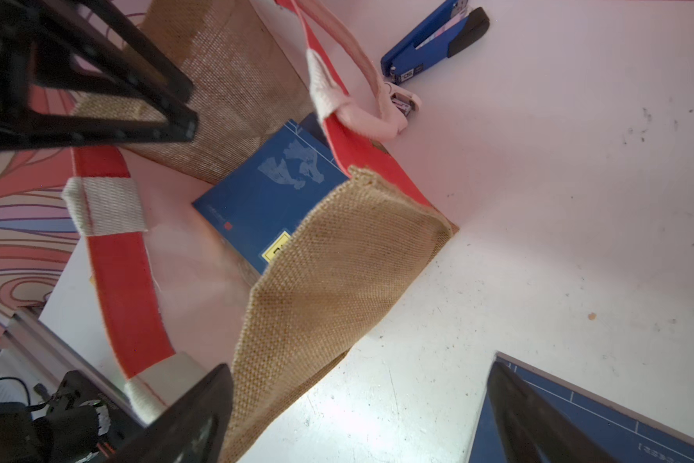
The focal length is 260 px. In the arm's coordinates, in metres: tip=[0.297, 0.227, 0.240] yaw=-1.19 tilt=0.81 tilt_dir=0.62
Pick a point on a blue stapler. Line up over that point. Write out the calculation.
Blue stapler: pixel (433, 39)
Going straight down, the gripper lands at: (410, 339)
Offset right in the picture ≈ 0.055 m
Offset up in the picture ≈ 0.376 m
Picture right, in the arm's axes = (cos(yaw), sin(yaw)) = (cos(-1.19), sin(-1.19)) = (0.372, -0.928)
Picture up, in the arm's axes = (-sin(yaw), cos(yaw)) = (0.928, 0.372)
Move = offset right × picture right + offset up × picture up = 0.055 × (0.372, -0.928) + 0.376 × (0.928, 0.372) = (0.369, 0.089) m
New position = tip + move = (0.297, 0.227) + (0.369, 0.089) = (0.666, 0.316) m
Distance to move = √(0.369² + 0.089²) = 0.380 m
Lined up before moving (within 0.02 m)? 0.380 ≥ 0.02, so no
